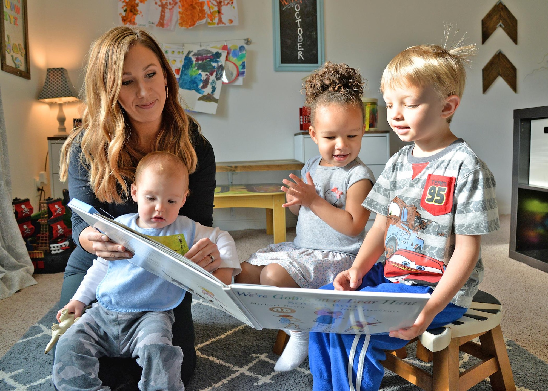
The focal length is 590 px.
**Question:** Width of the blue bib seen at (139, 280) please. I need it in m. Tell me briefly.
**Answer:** 0.24 m wide.

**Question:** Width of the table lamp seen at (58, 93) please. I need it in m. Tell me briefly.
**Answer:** 0.18 m wide.

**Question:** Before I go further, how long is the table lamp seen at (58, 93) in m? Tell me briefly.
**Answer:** Approximately 0.32 m.

